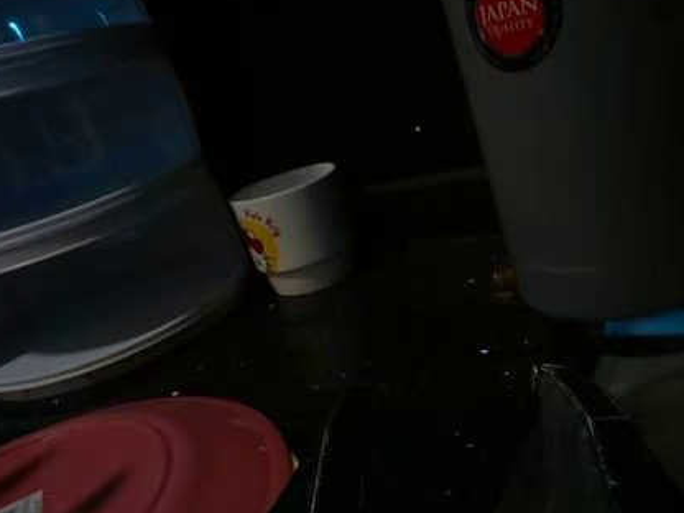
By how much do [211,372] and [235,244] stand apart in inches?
6.68

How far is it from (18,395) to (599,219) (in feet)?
1.36

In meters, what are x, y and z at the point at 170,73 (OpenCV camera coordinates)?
(-0.130, -0.139, 0.530)

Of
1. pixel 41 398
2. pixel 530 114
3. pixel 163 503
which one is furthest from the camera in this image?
pixel 41 398

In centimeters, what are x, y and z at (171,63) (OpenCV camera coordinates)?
(-12.9, -14.7, 53.2)

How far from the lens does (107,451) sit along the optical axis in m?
0.29

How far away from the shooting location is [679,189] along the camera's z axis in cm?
30.4

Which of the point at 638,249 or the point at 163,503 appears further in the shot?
the point at 638,249

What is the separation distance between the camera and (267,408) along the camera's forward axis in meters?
0.37

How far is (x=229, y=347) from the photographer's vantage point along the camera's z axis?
46.1 centimetres

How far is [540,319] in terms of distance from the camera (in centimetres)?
35.9

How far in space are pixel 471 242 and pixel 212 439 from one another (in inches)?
10.92

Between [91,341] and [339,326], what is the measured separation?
0.20 meters

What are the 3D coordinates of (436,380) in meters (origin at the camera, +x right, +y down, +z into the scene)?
(0.048, 0.064, 0.335)

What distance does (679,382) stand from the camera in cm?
32.4

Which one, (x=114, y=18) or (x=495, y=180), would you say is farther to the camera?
(x=114, y=18)

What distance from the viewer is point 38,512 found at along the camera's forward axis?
26.5 cm

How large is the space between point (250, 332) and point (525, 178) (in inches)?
9.18

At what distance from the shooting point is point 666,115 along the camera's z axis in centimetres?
28.9

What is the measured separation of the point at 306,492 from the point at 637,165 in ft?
0.88

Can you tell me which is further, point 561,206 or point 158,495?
point 561,206

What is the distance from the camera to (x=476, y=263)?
18.15 inches

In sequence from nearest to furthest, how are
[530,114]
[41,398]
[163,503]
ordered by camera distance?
[163,503], [530,114], [41,398]
